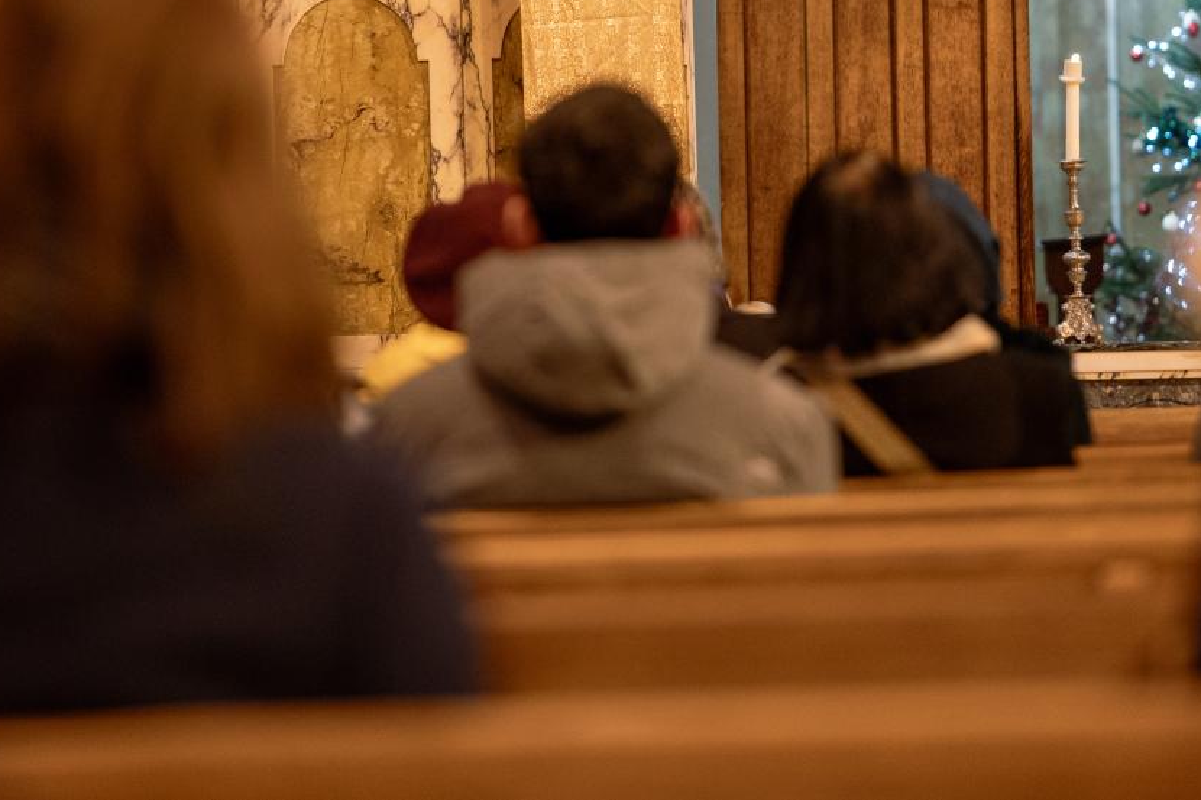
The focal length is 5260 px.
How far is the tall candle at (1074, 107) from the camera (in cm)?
1433.9
